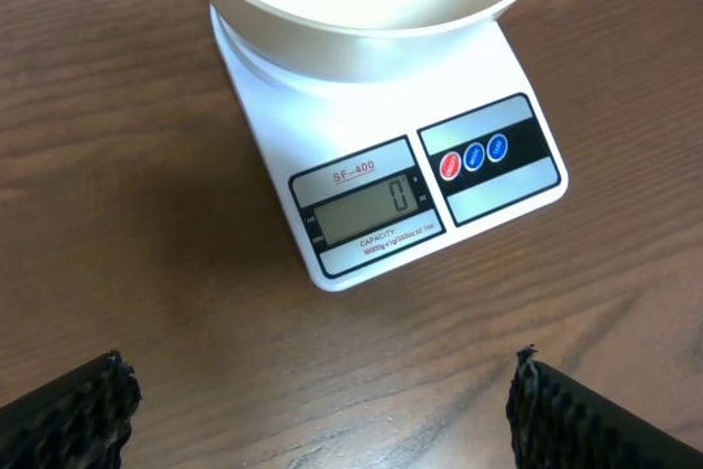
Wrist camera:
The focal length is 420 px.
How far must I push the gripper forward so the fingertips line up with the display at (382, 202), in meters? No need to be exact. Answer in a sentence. Depth-wise, along the approach, the display at (382, 202) lies in front of the fingers by 0.13 m.
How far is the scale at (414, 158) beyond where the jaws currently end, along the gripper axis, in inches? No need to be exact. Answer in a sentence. In the gripper's forward direction, the gap from the tips to the scale at (414, 158) measures 6 in.
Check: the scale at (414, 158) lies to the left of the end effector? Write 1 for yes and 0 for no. 0
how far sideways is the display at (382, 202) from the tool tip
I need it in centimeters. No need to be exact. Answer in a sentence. The left/right gap between the gripper fingers and the display at (382, 202) measures 3 cm right.
